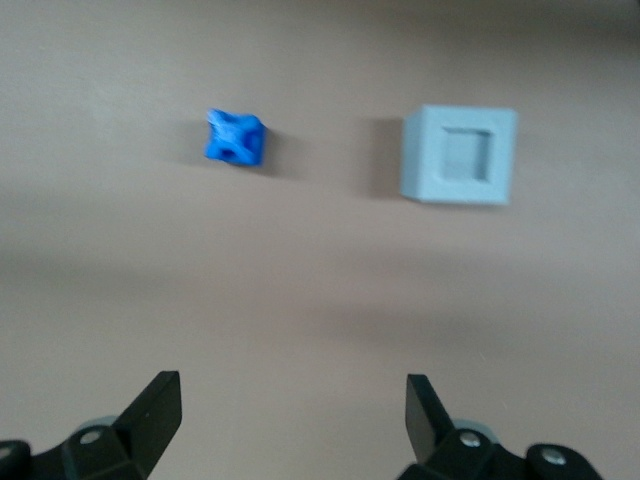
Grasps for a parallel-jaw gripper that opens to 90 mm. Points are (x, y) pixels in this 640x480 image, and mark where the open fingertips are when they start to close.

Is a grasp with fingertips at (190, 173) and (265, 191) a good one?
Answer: No

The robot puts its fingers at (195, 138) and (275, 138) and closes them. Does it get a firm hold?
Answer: Yes

